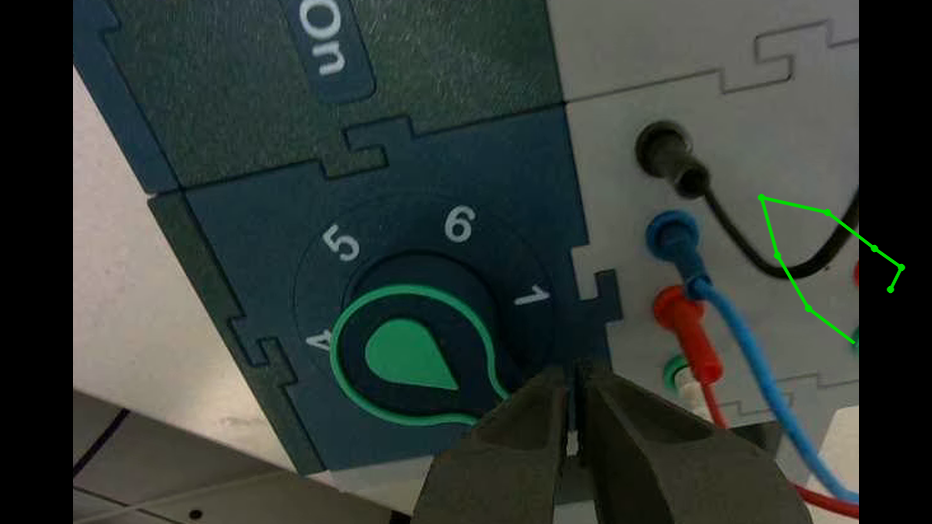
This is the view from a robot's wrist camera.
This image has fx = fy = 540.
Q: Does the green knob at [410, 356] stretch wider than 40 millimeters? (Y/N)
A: N
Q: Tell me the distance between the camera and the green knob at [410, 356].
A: around 135 millimeters
